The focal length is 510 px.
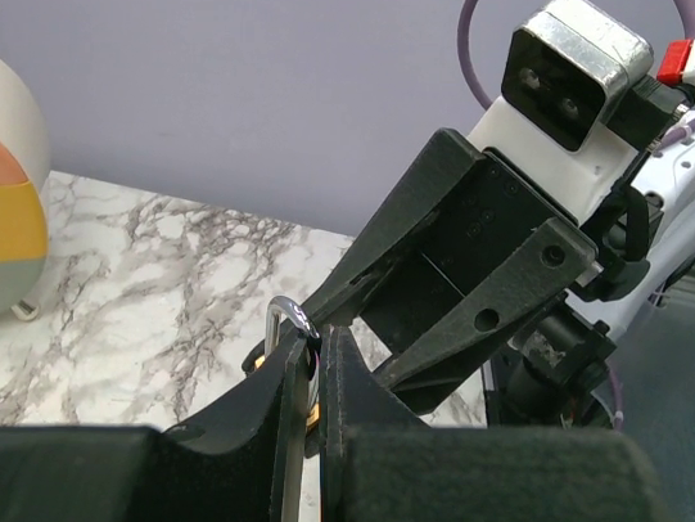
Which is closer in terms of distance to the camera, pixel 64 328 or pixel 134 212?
pixel 64 328

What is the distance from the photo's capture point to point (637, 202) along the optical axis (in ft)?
0.978

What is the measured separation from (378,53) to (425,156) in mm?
505

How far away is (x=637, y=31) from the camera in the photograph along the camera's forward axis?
24.18 inches

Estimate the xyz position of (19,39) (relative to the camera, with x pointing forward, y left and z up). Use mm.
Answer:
(688, 451, 304)

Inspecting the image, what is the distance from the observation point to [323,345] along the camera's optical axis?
12.5 cm

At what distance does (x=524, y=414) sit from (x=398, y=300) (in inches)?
15.00

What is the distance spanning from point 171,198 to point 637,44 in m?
0.690

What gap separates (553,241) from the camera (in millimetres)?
179

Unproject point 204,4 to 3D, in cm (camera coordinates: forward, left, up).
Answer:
(64.0, 18.1, 32.4)

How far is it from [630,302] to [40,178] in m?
0.556

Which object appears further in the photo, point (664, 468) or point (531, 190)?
point (664, 468)

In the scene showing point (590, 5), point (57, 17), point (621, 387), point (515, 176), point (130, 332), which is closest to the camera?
point (590, 5)

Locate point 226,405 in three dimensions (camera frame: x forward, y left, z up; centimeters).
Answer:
(8.7, 2.1, -2.5)

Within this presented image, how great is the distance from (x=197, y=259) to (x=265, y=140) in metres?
0.207

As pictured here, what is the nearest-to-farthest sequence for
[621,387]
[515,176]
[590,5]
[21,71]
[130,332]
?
[590,5] < [515,176] < [130,332] < [621,387] < [21,71]

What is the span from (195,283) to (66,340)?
0.159m

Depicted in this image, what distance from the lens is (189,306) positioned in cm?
59.1

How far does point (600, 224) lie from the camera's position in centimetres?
29.6

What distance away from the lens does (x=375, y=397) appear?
0.296 feet

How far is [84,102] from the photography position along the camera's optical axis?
0.734m

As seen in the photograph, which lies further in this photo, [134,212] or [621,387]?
[134,212]

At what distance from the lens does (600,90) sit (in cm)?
16.2
